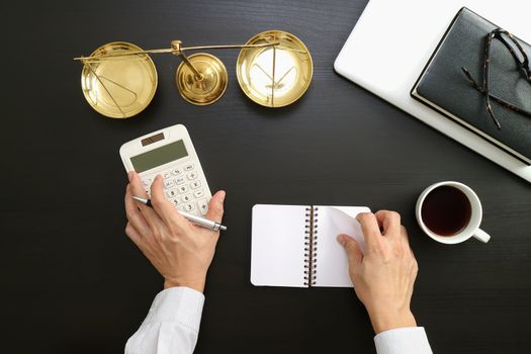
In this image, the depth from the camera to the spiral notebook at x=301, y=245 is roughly 69.6 centimeters.
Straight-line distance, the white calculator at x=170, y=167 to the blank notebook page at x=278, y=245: 18.2 centimeters.
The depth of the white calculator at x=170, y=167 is 68.7 centimeters.
